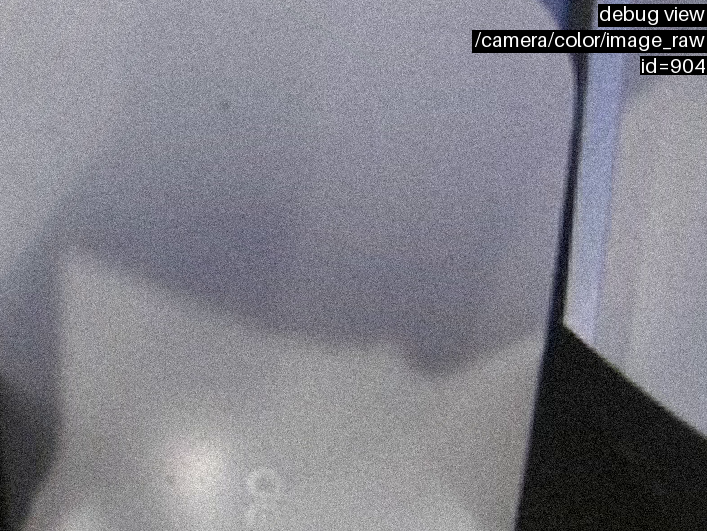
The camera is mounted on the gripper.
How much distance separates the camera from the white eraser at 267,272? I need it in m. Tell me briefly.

About 0.096 meters from the camera.

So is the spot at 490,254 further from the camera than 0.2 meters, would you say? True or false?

False.

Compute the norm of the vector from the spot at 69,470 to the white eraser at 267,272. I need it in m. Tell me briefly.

About 0.034 meters.

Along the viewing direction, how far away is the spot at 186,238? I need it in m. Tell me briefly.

Roughly 0.094 meters.

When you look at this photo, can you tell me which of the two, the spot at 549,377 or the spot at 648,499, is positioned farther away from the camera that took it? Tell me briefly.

the spot at 549,377

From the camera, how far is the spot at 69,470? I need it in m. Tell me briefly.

The camera is 0.104 meters from the spot at 69,470.

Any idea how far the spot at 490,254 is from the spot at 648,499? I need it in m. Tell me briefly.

Around 0.030 meters.

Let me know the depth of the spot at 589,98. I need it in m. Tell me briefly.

The depth is 0.122 meters.

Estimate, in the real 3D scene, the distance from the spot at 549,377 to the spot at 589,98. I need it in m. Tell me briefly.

Estimated: 0.042 meters.

